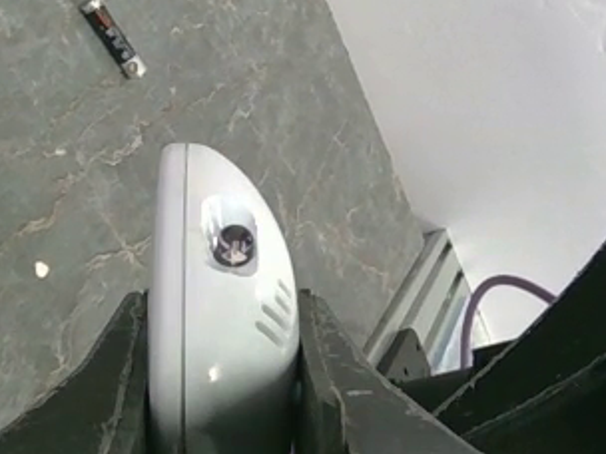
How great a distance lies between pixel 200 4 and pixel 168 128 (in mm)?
110

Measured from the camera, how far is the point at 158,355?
0.336 feet

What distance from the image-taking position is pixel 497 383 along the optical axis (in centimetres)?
17.5

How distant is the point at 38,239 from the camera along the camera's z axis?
0.32m

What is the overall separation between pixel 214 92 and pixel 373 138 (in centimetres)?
25.9

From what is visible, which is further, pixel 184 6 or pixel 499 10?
pixel 499 10

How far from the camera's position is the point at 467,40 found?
0.75 m

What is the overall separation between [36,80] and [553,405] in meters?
0.26

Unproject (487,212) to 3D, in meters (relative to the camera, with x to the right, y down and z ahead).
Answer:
(0.165, -0.014, 0.794)

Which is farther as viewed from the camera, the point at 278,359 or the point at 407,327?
the point at 407,327

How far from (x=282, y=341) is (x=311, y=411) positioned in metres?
0.01

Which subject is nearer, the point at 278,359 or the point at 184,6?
the point at 278,359

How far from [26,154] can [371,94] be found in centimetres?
50.2

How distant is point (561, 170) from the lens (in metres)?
0.76

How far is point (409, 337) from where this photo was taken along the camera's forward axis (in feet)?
2.02

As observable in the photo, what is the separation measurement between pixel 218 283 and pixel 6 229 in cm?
22.0

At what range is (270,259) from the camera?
11.2cm

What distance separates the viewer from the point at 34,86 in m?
0.34

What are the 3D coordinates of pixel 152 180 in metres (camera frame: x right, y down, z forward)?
(-0.071, -0.022, 0.400)

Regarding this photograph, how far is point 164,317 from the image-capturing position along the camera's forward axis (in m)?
0.10

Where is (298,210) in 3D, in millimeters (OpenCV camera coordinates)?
(-4, -11, 540)

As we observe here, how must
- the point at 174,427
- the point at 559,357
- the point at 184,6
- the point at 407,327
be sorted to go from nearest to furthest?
the point at 174,427 → the point at 559,357 → the point at 184,6 → the point at 407,327

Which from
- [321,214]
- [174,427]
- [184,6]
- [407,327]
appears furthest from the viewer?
[407,327]
